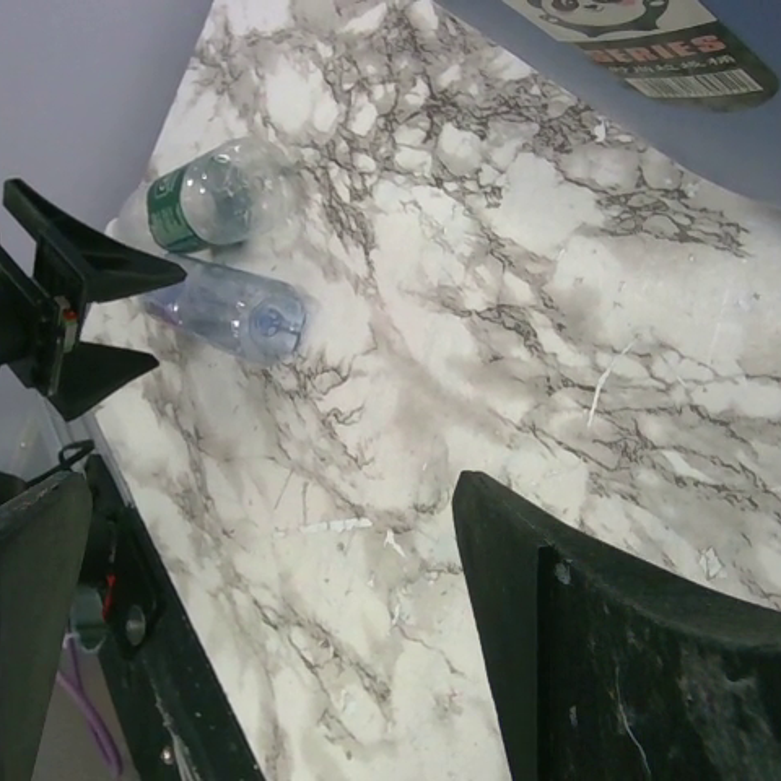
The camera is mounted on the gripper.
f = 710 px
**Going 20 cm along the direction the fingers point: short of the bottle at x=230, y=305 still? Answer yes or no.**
Yes.

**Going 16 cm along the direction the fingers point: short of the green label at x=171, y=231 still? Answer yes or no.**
Yes.

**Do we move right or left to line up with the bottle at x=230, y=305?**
left

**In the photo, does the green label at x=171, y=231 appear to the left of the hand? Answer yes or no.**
Yes.

